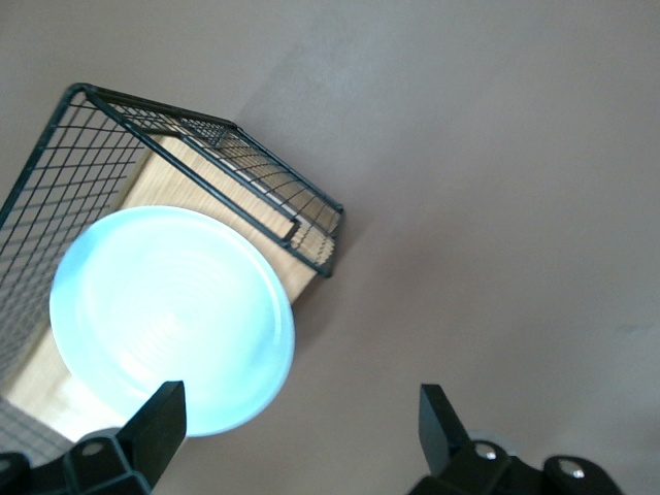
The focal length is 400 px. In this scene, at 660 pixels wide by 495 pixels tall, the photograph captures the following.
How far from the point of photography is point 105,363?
1.020 ft

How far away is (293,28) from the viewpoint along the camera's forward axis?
1.337ft

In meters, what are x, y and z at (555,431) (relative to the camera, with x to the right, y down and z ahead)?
(0.280, 0.230, 0.498)

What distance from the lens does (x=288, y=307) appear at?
28.6 centimetres

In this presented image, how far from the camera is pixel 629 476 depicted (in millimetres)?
507

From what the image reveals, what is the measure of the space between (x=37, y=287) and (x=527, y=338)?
602 mm

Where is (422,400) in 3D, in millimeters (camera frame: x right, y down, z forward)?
(31, 53, 139)

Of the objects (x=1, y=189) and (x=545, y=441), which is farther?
(x=545, y=441)

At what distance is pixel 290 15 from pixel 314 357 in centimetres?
38.3

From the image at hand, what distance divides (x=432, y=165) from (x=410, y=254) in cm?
10.1

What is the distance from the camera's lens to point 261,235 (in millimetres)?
290

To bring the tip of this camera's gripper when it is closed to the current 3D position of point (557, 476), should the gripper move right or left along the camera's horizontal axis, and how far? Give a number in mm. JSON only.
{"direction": "right", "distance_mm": 64}

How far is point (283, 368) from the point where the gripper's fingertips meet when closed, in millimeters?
138

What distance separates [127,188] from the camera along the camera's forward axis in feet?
0.957

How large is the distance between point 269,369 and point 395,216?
226 millimetres

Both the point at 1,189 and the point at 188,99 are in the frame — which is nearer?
the point at 188,99

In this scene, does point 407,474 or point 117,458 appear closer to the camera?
point 117,458

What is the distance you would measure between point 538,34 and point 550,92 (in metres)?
0.057

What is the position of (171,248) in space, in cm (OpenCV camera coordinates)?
(-11.7, -0.1, 29.0)

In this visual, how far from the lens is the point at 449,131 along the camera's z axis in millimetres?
422

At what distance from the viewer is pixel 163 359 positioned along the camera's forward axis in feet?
1.026

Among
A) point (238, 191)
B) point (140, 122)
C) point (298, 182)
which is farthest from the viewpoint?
point (298, 182)

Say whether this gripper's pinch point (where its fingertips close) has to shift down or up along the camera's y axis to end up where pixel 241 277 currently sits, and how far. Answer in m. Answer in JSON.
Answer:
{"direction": "up", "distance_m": 0.039}

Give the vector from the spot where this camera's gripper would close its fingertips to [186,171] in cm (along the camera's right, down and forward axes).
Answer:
(-7.6, -10.6, 7.2)

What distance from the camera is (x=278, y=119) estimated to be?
0.430 metres

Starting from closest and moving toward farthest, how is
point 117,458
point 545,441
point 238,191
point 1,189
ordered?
point 117,458
point 238,191
point 1,189
point 545,441

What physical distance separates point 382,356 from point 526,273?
0.635 feet
